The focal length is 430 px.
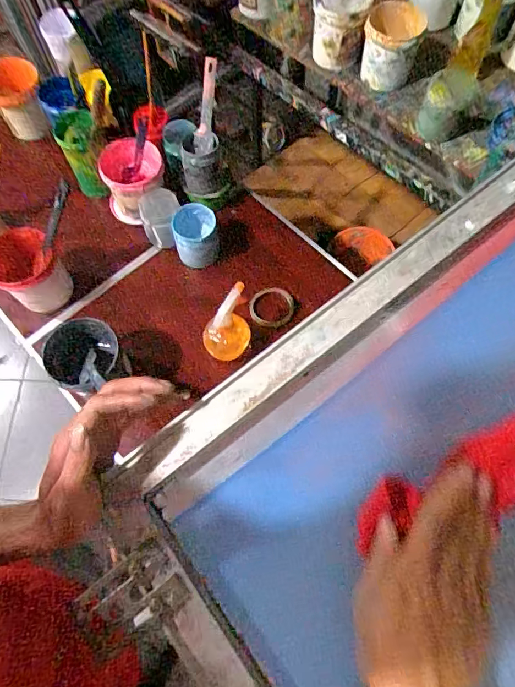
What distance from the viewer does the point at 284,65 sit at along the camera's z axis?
115.4 centimetres

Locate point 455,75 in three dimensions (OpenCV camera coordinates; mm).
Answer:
(406, -548, 883)

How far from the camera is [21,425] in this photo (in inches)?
63.42

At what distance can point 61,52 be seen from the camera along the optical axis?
3.199 feet

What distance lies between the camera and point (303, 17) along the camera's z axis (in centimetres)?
99.4

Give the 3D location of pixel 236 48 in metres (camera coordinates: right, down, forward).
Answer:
(-0.056, -0.774, 1.135)

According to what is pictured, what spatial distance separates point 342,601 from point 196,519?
0.438ft

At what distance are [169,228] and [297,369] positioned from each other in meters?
0.59

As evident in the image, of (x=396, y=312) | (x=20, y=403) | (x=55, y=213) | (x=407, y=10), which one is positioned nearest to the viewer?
(x=396, y=312)

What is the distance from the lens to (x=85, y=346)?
78.9 cm

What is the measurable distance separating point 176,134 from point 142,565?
2.804ft

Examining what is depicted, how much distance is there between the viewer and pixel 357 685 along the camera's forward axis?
310 mm

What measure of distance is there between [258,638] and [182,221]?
715 mm

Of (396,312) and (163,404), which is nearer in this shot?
(163,404)

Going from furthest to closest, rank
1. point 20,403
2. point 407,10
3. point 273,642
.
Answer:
point 20,403
point 407,10
point 273,642

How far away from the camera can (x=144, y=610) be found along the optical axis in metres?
0.32

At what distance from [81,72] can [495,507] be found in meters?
1.19

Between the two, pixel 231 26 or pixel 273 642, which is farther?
pixel 231 26

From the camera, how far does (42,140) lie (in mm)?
1020

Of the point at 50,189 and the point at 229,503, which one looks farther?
the point at 50,189

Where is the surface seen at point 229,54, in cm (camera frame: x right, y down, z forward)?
(-7.1, -73.9, 110.6)

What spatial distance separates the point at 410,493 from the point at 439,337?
14.1cm

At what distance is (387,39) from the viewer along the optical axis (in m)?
0.90
